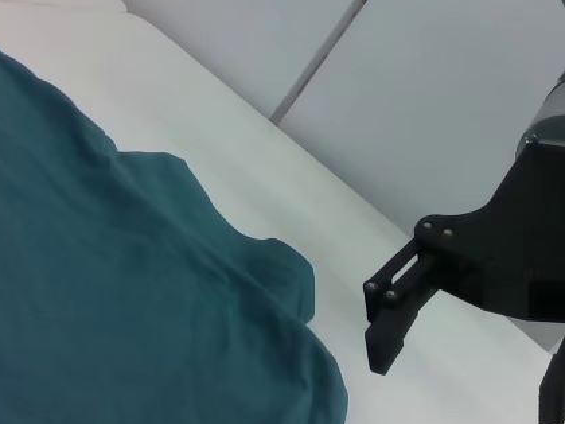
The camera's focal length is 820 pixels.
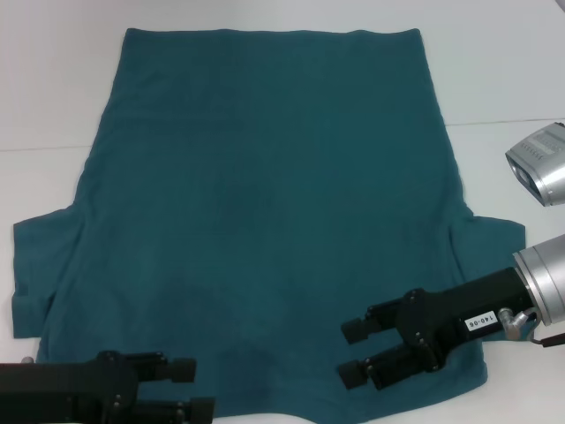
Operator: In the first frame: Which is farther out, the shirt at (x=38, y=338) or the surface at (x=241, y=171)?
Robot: surface at (x=241, y=171)
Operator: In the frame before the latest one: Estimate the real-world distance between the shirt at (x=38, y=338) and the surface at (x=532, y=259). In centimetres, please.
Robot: 21.4
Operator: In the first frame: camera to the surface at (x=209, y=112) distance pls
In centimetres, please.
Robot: 75.8
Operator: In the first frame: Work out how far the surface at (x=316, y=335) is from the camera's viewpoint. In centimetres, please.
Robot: 48.4
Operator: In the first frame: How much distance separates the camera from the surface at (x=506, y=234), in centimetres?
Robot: 35.2
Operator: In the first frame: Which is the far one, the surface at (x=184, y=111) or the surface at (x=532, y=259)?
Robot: surface at (x=184, y=111)
